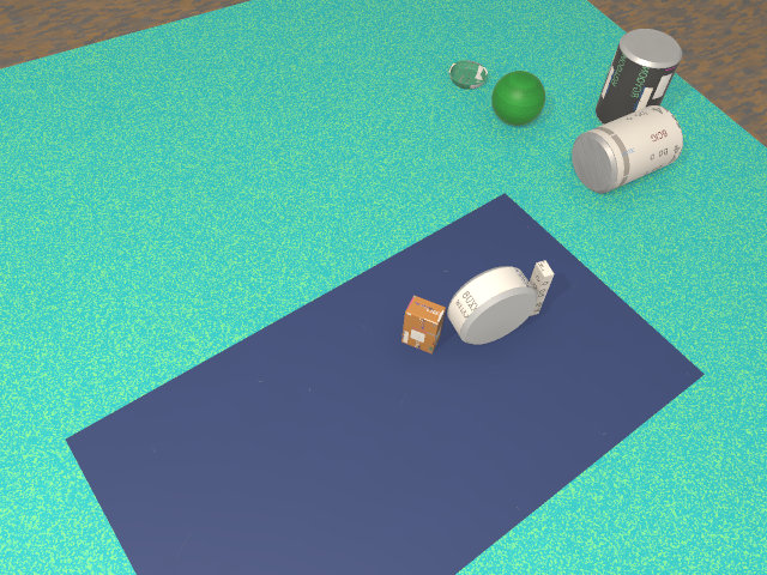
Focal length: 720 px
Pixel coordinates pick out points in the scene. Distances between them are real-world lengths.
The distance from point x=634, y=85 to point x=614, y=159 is 12.3 cm.
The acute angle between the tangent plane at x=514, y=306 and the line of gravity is 0°.
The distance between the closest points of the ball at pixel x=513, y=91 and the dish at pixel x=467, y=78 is 3.7 cm.
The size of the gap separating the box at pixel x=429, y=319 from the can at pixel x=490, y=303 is 0.5 cm.
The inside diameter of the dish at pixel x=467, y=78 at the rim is 4.8 cm.
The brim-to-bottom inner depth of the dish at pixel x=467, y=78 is 0.9 cm.
